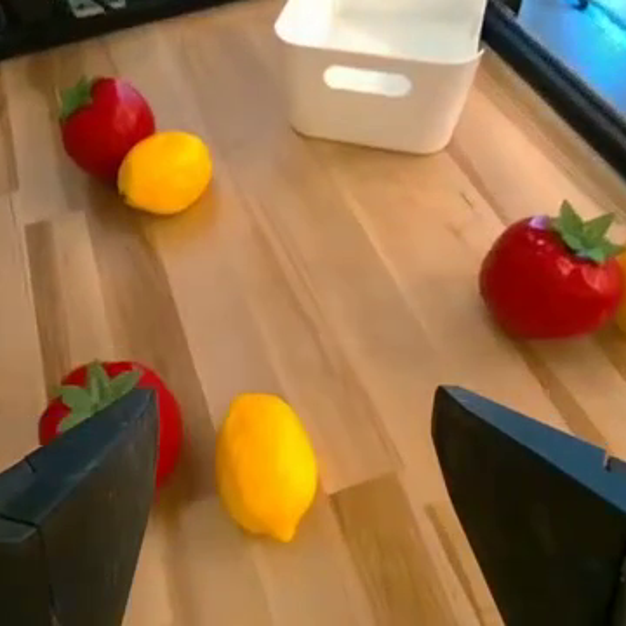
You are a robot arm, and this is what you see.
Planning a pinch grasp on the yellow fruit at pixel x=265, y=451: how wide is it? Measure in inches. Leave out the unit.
1.8
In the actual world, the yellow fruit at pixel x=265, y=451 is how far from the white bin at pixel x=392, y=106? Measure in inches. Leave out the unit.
10.0
